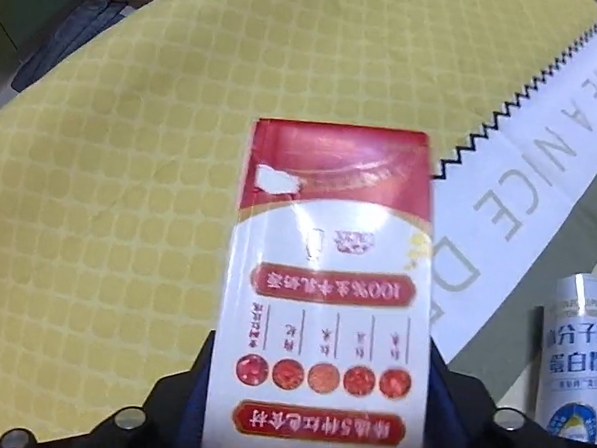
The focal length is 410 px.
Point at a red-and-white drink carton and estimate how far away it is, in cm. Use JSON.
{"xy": [328, 311], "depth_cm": 9.6}
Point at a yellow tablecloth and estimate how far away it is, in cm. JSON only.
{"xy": [57, 178], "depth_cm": 13.5}
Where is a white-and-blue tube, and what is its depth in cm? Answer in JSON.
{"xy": [576, 336], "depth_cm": 10.3}
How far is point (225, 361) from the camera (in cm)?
9.2
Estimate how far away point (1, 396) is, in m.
0.11
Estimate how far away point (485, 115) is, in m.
0.16
